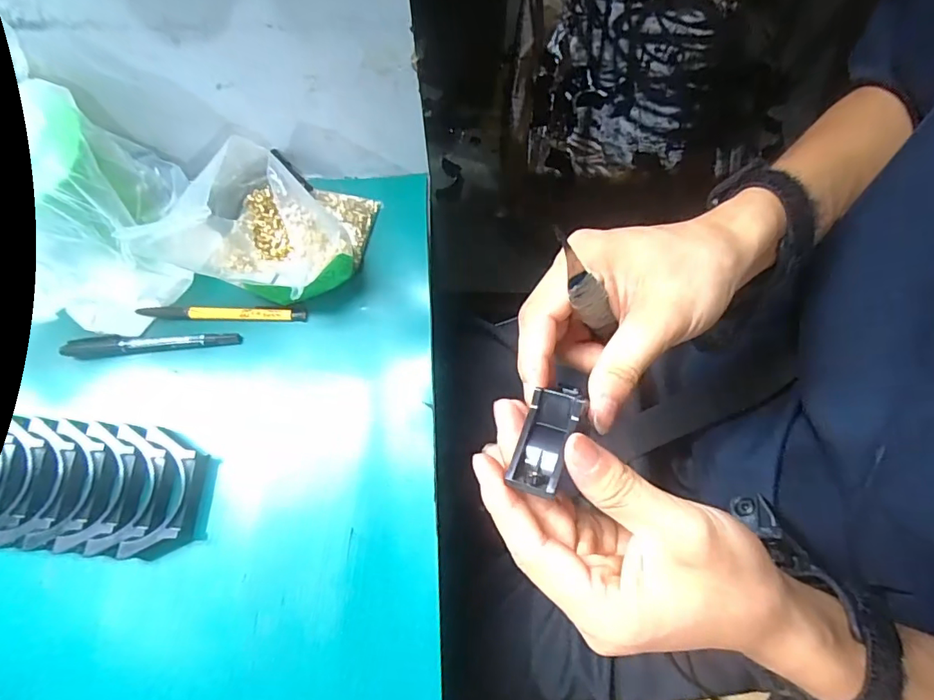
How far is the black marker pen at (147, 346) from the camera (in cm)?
40.9
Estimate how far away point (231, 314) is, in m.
0.42
